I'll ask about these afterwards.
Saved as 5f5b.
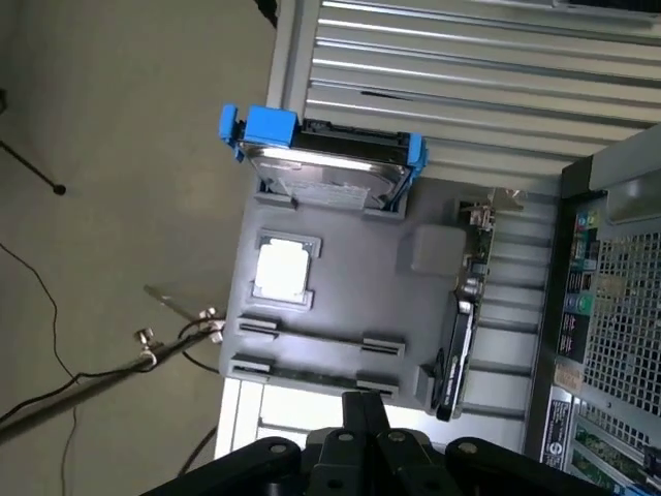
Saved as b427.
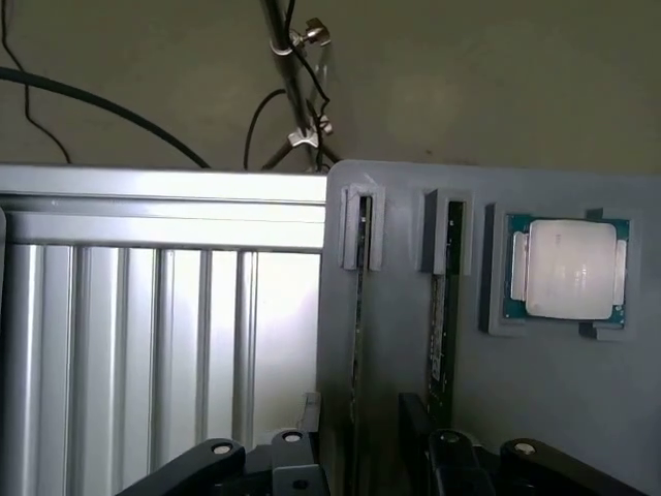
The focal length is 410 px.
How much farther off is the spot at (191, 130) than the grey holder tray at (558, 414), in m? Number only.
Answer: 0.846
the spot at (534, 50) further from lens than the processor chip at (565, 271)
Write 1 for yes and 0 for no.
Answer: 1
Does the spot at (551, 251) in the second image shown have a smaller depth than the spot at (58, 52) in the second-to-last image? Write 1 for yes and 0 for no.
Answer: 1
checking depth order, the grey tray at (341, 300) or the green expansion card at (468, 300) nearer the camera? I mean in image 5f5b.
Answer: green expansion card
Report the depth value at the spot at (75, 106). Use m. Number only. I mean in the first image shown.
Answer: 1.280
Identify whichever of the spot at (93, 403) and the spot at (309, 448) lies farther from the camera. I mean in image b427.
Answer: spot at (93, 403)
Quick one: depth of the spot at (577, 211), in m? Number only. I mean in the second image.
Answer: 0.183
